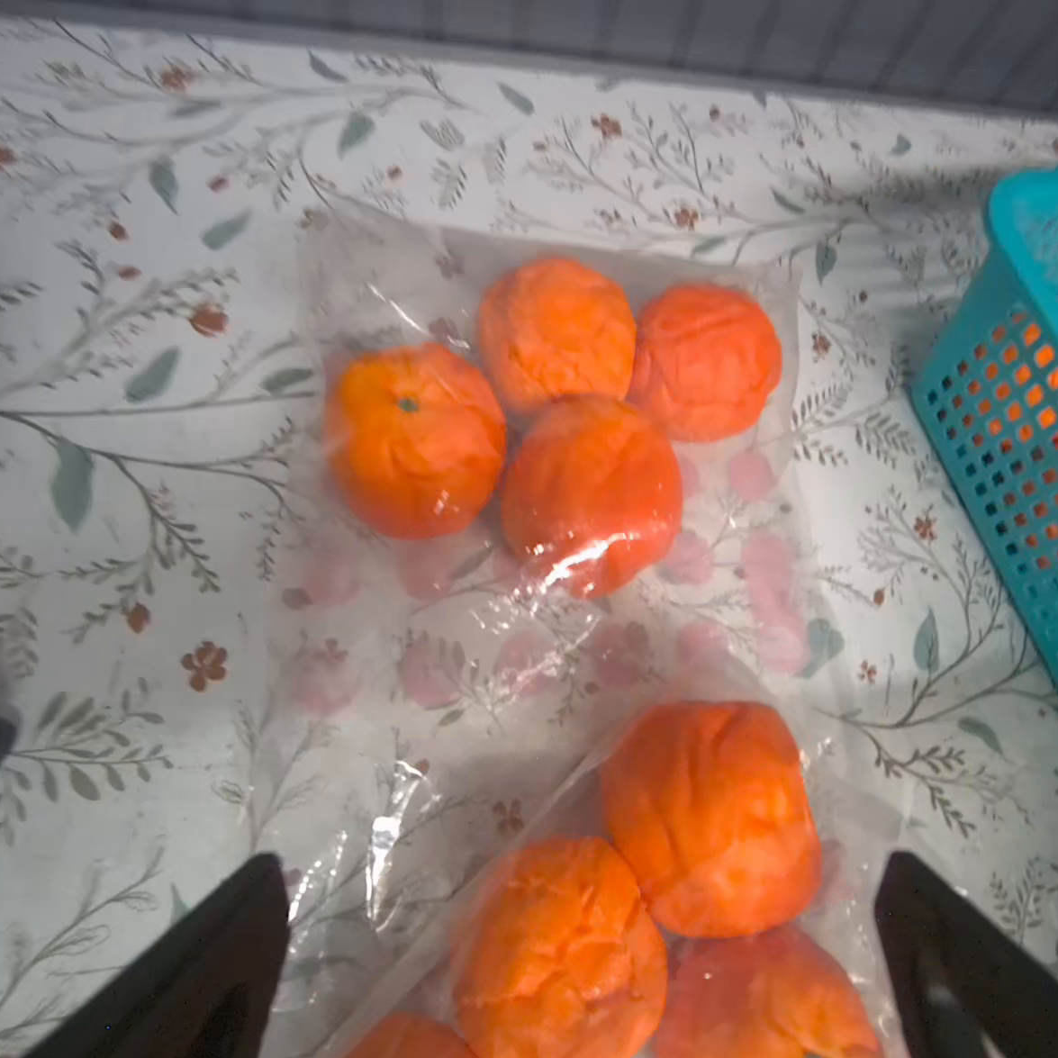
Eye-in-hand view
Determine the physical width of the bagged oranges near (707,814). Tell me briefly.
Just about 61 millimeters.
